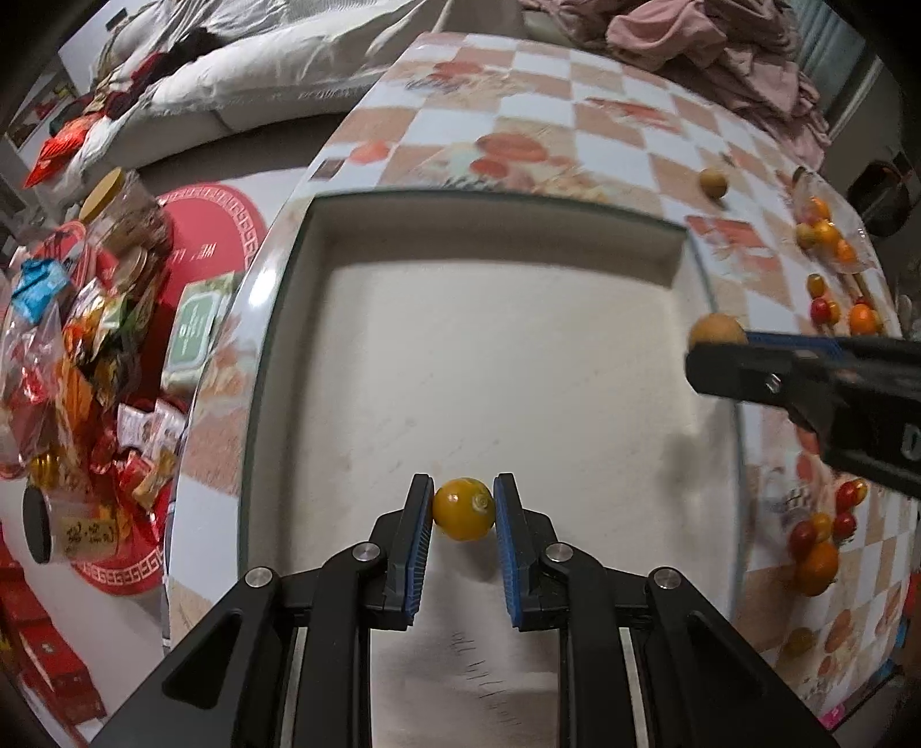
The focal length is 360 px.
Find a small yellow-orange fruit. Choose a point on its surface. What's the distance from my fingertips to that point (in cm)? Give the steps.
Where the fingertips would meet: pixel (463, 485), depth ≈ 13.1 cm
Small yellow-orange fruit: pixel (464, 508), depth ≈ 10.8 cm
Ahead = object depth - fingertip depth = 10.8 - 13.1 = -2.3 cm
Right of the fingertips ≈ 0.0 cm
Down from the fingertips ≈ 0.2 cm
Straight-line distance = √(ahead² + right² + down²) = √((-2.3)² + 0.0² + 0.2²) = 2.3 cm
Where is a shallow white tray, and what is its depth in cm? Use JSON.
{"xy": [323, 242], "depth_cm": 16.6}
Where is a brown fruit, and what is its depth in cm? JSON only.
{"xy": [717, 329], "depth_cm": 9.9}
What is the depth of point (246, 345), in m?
0.166
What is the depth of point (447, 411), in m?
0.154
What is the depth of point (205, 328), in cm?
30.9
